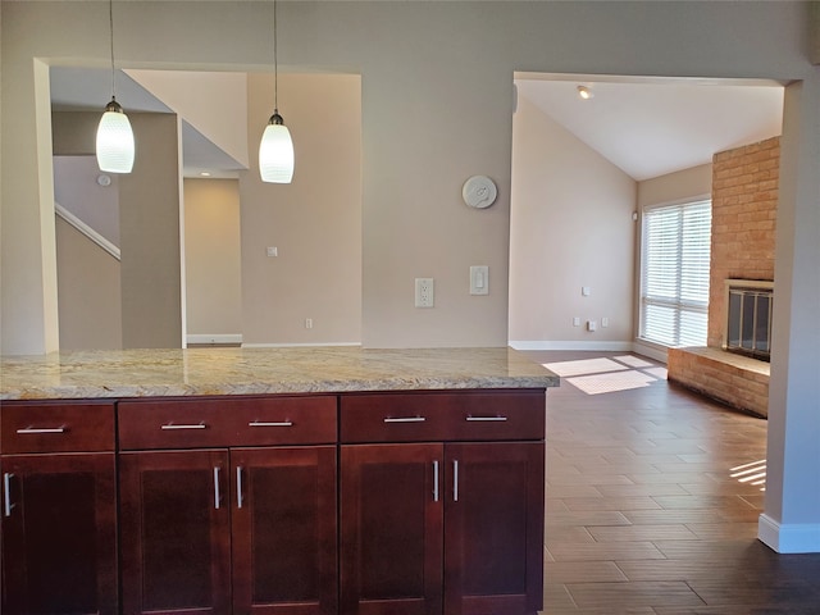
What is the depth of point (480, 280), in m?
2.439
